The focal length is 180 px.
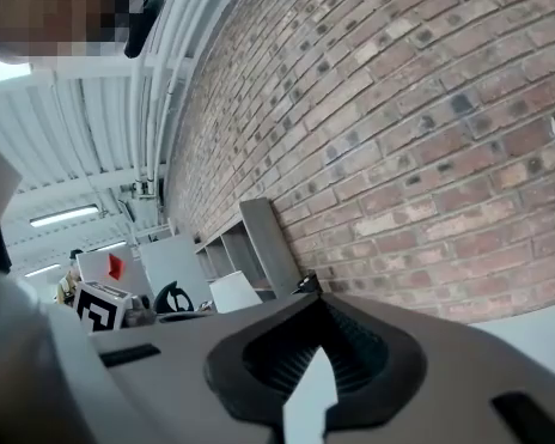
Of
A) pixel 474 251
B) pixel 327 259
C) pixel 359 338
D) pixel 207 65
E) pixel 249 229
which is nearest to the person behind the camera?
pixel 359 338

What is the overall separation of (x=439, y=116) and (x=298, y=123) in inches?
15.97

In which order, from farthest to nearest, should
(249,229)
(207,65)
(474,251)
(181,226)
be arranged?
(181,226), (207,65), (249,229), (474,251)

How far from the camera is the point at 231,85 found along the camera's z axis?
77.9 centimetres

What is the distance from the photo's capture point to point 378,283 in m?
0.468

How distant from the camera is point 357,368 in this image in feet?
0.231

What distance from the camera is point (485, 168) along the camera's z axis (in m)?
0.199

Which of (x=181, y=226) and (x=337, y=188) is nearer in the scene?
(x=337, y=188)

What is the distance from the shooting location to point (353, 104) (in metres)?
0.378

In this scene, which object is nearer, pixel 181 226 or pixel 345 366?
pixel 345 366

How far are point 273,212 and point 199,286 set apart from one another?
4.184 ft

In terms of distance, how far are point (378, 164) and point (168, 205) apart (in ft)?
11.591

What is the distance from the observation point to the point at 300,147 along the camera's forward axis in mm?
552

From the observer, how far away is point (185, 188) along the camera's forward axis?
181.1cm

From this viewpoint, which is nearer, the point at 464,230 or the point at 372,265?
the point at 464,230

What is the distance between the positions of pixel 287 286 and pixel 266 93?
0.733 meters

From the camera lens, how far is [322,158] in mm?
500

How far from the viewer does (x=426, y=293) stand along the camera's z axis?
36.2cm

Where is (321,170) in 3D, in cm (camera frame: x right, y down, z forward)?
(12.7, -15.4, 51.5)

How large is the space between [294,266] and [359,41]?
77.0cm

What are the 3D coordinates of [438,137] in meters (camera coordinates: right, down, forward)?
(0.325, -0.174, 0.256)

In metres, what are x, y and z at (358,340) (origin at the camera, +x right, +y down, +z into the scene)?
(0.034, 0.055, 0.069)

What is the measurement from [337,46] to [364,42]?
0.082 metres
